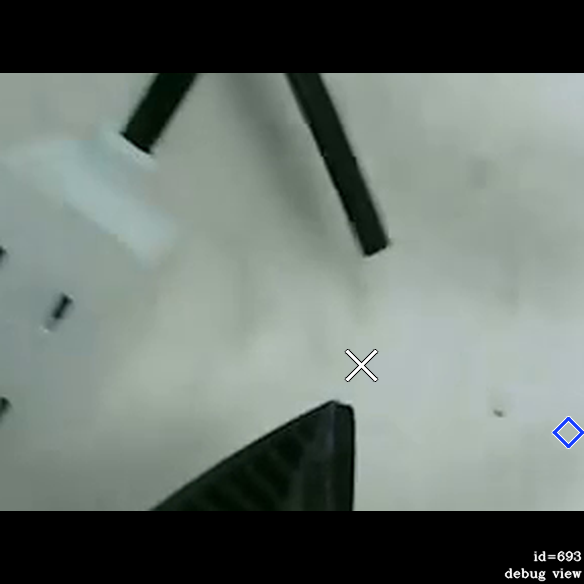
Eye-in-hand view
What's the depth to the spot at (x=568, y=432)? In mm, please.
Around 159 mm.
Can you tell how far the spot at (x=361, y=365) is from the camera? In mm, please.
Around 164 mm.
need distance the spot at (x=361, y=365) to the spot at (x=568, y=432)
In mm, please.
Around 39 mm.
